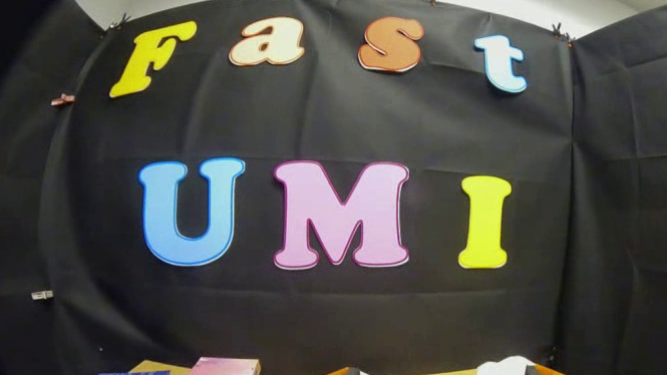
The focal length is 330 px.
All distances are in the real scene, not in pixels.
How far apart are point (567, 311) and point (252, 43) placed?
144.5cm

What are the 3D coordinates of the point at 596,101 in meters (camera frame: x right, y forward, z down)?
(0.845, 0.834, -0.392)

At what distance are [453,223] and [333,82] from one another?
0.57 m

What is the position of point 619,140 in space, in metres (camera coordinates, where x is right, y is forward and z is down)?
(0.841, 0.725, -0.214)

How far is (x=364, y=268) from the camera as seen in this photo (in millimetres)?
827

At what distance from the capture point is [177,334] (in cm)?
82.0

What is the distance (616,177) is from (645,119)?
24.1cm

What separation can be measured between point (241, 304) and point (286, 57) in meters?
0.80

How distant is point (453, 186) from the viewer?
2.852ft

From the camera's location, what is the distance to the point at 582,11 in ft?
3.33

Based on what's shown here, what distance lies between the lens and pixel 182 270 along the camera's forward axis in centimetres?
83.9

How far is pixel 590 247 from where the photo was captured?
77.4 cm

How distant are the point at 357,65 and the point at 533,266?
88.2 cm

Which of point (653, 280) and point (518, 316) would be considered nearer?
point (653, 280)

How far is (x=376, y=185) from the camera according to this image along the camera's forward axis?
0.86m

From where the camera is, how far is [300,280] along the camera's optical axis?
82.4 cm

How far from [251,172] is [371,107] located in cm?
38.1

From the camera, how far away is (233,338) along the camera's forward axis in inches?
31.73

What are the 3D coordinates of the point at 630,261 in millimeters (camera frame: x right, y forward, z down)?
(802, 610, 211)

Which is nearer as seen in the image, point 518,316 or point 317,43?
point 518,316

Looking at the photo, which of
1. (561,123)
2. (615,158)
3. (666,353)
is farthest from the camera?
(561,123)

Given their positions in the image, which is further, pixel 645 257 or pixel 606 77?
pixel 606 77

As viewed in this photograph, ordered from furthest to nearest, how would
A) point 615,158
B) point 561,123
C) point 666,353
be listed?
point 561,123
point 615,158
point 666,353
